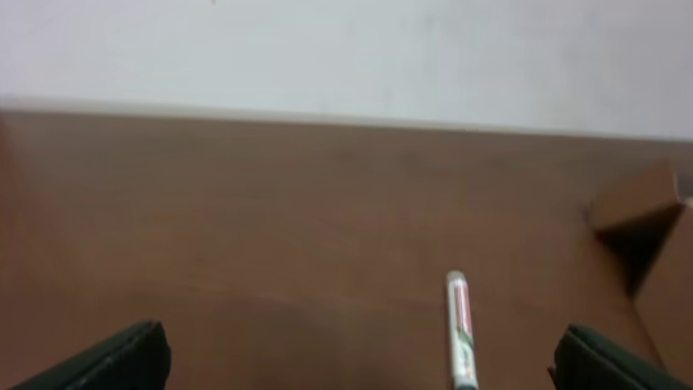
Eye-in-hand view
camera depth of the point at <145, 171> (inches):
19.1
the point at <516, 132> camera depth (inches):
23.7
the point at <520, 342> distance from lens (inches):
11.7
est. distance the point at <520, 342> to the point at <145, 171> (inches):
16.7
